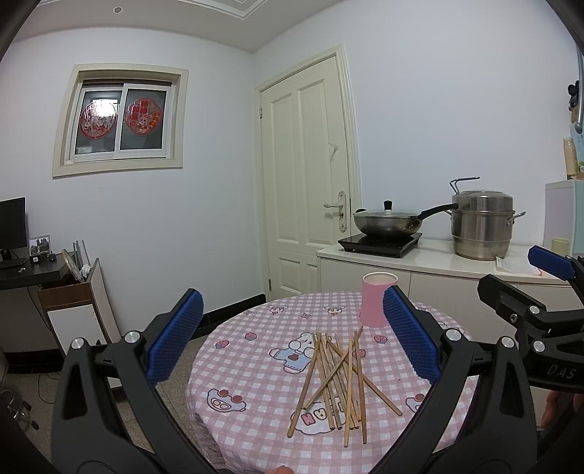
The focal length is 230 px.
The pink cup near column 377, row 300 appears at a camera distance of forty-four centimetres.
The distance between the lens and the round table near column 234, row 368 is thirty-three centimetres.
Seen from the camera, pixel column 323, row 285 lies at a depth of ninety-one centimetres.
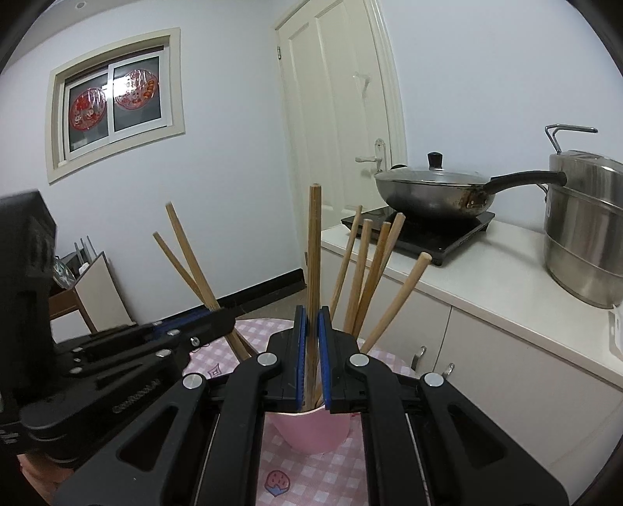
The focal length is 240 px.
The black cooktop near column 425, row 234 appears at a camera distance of forty-five centimetres.
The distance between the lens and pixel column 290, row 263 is one hundred eighty-seven centimetres.
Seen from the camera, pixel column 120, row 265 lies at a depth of one hundred twenty centimetres.
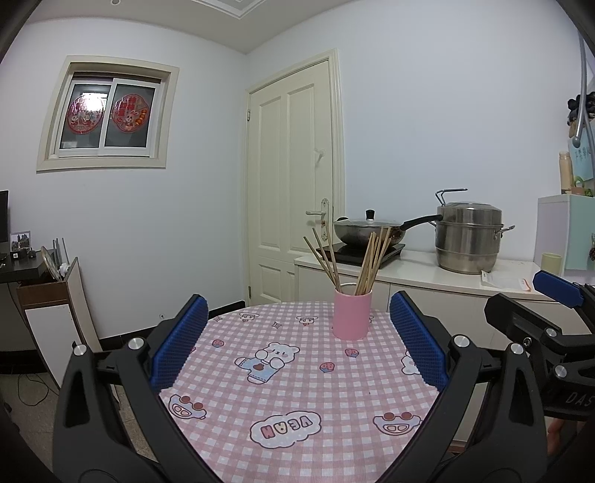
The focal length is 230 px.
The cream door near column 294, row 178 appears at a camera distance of one hundred fifty-three centimetres.
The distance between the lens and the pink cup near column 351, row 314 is forty-four centimetres.
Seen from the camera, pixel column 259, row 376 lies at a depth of thirty-three centimetres.
